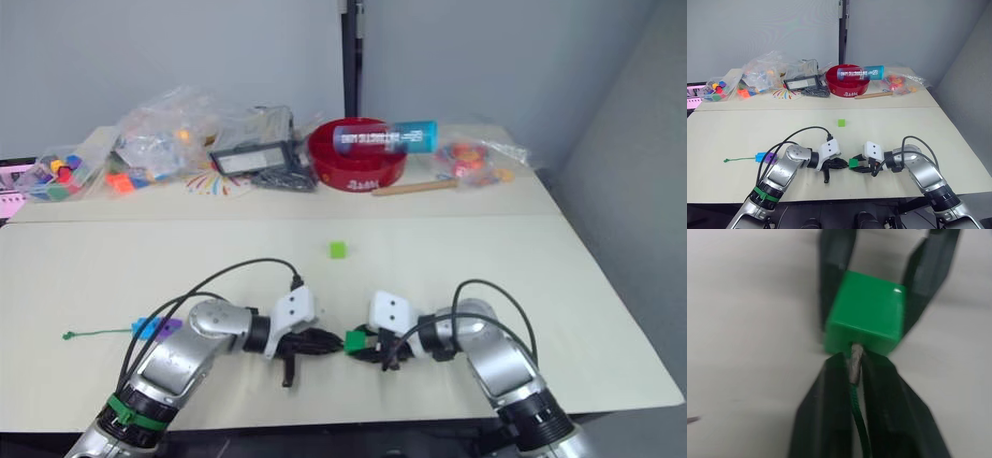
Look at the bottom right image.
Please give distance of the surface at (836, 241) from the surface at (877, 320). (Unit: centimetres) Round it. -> 4 centimetres
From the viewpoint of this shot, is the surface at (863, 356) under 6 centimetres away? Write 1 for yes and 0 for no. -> 0
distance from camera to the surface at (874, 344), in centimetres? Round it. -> 10 centimetres
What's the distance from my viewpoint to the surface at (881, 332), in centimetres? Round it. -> 10 centimetres
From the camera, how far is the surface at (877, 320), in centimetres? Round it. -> 10 centimetres
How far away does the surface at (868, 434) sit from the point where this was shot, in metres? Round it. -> 0.08 metres
